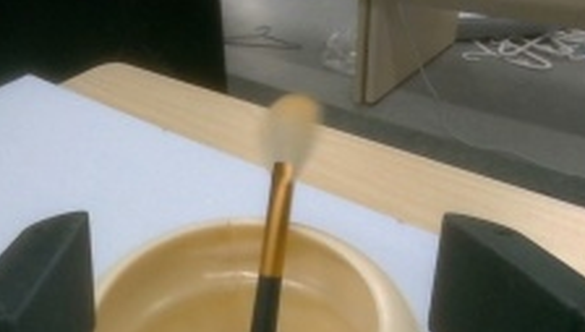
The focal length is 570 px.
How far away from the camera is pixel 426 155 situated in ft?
5.424

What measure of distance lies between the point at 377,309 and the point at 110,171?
0.925 feet

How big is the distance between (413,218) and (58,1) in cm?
88.1

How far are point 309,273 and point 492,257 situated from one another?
10.5 cm

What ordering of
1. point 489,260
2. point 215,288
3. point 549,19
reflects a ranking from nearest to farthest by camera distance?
point 489,260 < point 215,288 < point 549,19

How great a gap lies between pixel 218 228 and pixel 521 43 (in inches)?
89.63

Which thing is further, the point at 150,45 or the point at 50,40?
the point at 150,45

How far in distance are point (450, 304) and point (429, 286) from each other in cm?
20.3

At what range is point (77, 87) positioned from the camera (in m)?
0.549

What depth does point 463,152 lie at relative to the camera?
65.35 inches

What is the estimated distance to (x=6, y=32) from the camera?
0.923m

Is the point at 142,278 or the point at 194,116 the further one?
the point at 194,116

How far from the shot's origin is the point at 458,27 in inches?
87.78

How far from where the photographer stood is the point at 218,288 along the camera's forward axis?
0.198 m

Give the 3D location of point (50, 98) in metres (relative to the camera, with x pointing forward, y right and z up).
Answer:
(0.490, -0.216, 0.062)

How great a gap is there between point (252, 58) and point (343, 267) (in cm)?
209.7

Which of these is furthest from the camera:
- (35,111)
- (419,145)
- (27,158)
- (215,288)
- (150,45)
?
(419,145)

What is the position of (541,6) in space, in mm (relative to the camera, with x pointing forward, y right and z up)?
(1500, 591, 379)

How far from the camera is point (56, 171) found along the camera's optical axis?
39.2cm

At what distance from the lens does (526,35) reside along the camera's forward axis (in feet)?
7.574

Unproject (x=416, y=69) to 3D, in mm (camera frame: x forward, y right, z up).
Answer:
(2040, 411, 323)

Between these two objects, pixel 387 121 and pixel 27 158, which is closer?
pixel 27 158

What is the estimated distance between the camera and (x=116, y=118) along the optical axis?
0.453 m
